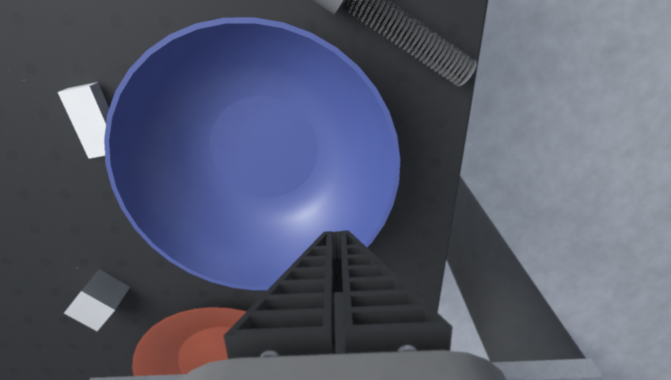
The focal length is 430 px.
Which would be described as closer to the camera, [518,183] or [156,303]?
[156,303]

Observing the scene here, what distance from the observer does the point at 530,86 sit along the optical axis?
1.147 meters

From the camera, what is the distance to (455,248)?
62.4 cm

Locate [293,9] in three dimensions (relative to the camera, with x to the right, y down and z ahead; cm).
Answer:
(-2.7, -11.8, 28.1)

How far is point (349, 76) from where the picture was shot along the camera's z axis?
263 millimetres

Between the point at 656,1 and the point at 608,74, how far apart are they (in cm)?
19.0

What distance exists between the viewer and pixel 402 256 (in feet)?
1.199

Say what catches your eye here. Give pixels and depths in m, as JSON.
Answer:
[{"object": "plate", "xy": [184, 342], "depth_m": 0.398}, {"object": "bowl", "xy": [248, 149], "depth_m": 0.318}, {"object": "block", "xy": [87, 115], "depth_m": 0.297}, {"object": "bolt", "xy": [410, 36], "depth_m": 0.267}]

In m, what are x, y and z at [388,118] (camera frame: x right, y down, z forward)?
(0.033, -0.044, 0.263)

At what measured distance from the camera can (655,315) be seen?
1497 mm

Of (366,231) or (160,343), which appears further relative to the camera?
(160,343)

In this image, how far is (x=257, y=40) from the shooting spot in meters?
0.261

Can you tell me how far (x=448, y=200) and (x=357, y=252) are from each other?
7.85 inches

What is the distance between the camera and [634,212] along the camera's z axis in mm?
1318

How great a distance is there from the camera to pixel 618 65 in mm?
1127

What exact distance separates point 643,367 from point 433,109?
1.832 m

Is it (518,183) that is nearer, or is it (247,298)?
(247,298)

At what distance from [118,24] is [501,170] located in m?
1.153
